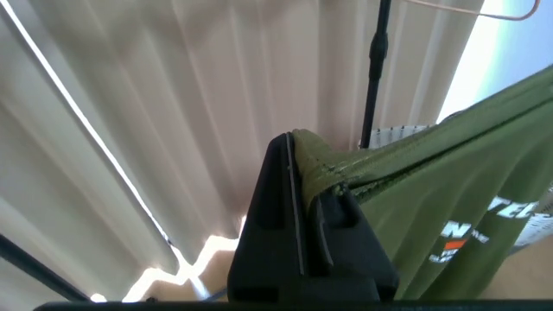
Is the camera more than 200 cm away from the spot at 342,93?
No.
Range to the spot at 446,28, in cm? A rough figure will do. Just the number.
103
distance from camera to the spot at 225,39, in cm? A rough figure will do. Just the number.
65
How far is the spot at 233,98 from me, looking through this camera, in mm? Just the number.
754
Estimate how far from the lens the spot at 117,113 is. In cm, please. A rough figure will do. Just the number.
64
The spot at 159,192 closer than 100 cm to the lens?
Yes.
